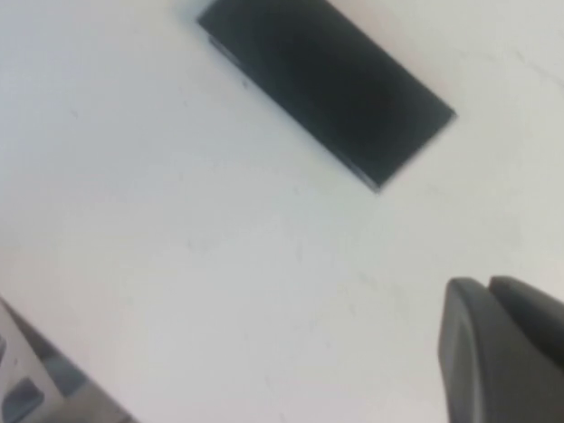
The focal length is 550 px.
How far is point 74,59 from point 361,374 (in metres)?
0.328

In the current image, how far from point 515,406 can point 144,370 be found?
37.2 cm

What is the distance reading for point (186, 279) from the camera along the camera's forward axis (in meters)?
0.412

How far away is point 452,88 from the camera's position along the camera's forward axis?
38.8cm

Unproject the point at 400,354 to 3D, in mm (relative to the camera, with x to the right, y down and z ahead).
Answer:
(82, 100, 383)

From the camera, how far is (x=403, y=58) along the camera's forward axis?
1.294 ft

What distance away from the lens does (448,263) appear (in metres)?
0.384

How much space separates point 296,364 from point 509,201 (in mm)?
187

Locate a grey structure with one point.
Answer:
[26,386]

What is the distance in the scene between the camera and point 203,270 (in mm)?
411

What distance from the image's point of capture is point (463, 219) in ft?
1.260

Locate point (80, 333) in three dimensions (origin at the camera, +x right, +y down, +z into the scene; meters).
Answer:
(-0.154, 0.093, 0.418)

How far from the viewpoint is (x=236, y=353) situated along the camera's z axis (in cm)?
40.2

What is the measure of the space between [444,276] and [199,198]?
186mm

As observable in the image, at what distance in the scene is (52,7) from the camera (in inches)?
17.67
